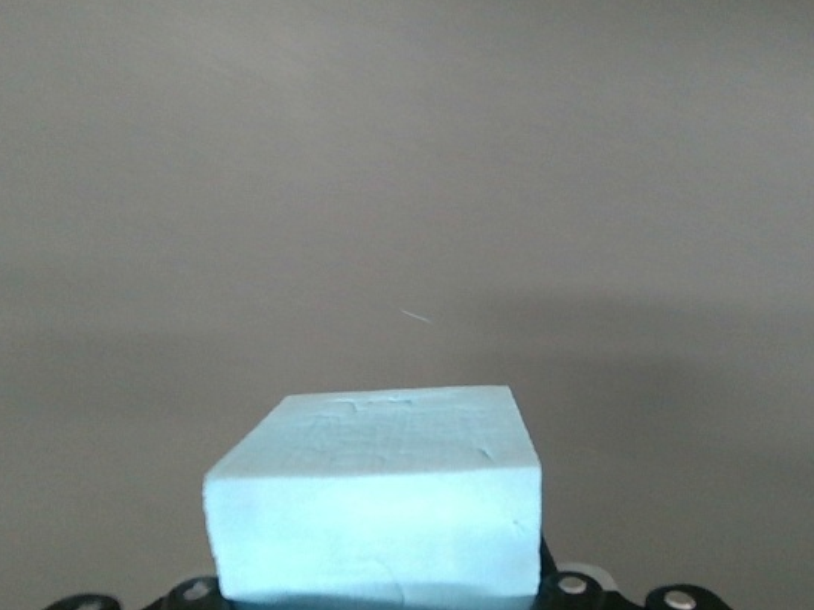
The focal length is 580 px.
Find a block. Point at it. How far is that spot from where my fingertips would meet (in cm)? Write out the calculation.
Where the fingertips would meet: pixel (403, 557), depth ≈ 16.4 cm
Block: pixel (380, 496), depth ≈ 10.5 cm
Forward = object depth - fingertip depth = 10.5 - 16.4 = -5.9 cm
Right of the fingertips ≈ 0.0 cm
Down from the fingertips ≈ -3.4 cm
Straight-line distance = √(forward² + right² + down²) = √((-5.9)² + 0.0² + (-3.4)²) = 6.8 cm
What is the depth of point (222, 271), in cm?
42.6
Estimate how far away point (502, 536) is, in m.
0.107
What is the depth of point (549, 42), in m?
0.377
